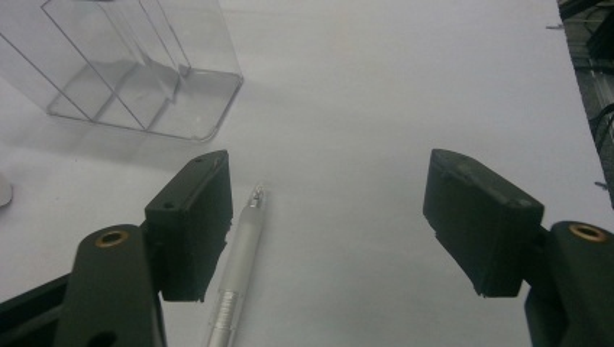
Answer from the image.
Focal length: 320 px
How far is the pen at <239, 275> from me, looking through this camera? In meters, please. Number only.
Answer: 0.139
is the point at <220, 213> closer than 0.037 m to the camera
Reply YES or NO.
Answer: NO.
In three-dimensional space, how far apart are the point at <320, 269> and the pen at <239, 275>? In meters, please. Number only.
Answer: 0.036
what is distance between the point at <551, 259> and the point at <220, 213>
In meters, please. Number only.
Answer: 0.080
